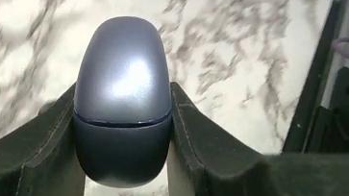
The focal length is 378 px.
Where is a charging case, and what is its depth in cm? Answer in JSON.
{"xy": [120, 86], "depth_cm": 10.1}
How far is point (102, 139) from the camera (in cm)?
9.4
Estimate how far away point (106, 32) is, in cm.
12.4
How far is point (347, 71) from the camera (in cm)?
53.5
